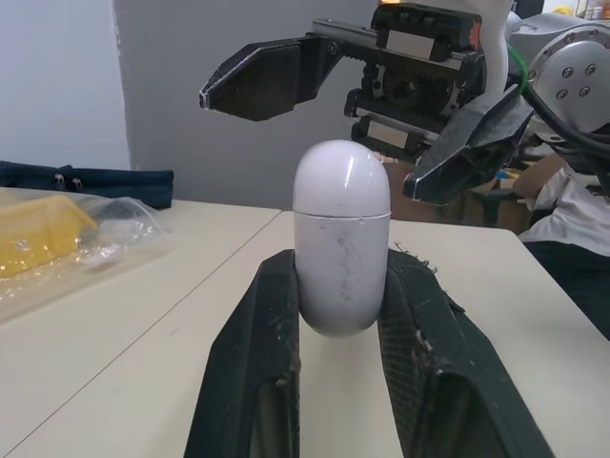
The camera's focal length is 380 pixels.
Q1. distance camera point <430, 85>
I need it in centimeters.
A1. 15.0 centimeters

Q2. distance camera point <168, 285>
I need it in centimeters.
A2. 40.2 centimeters

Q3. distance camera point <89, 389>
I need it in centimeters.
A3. 25.0 centimeters

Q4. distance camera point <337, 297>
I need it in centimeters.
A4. 7.7 centimeters

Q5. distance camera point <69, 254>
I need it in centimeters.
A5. 43.3 centimeters

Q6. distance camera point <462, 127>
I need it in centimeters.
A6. 11.7 centimeters

